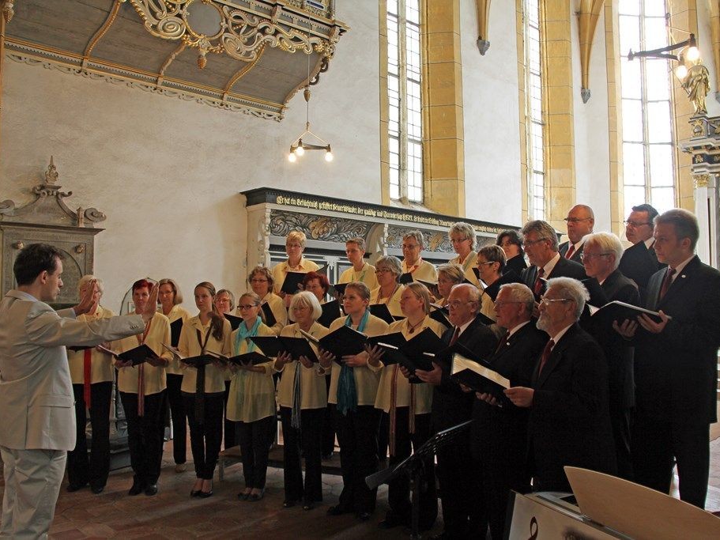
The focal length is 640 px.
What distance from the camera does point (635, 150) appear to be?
17.0 metres

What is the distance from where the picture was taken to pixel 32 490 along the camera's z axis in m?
2.76

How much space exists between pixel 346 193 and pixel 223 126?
2334 mm

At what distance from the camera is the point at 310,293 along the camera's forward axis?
4.41 metres

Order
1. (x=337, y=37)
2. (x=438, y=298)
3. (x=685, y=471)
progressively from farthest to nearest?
1. (x=337, y=37)
2. (x=438, y=298)
3. (x=685, y=471)

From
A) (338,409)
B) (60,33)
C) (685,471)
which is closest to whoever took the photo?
(685,471)

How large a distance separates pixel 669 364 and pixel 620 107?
1483 centimetres

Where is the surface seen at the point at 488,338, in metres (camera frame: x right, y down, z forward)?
(0.67, 0.36, 3.38)

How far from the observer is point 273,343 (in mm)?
4068

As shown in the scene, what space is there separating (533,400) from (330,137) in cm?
772

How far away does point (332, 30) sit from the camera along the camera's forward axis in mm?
8176

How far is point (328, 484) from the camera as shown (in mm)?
4849

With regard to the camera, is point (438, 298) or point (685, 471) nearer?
point (685, 471)

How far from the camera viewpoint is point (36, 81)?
22.7 ft

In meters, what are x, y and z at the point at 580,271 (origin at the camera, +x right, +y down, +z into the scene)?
(1.28, 0.01, 3.73)

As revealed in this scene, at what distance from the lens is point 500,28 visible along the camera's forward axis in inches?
535

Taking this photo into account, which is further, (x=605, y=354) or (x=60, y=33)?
(x=60, y=33)

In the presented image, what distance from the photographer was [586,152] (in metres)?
16.1

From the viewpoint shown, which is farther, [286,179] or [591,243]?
[286,179]

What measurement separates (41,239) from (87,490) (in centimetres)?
301

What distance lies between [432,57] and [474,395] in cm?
1017

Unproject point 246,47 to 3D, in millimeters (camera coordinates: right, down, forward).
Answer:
(-1363, -2676, 7715)

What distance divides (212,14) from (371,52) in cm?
386
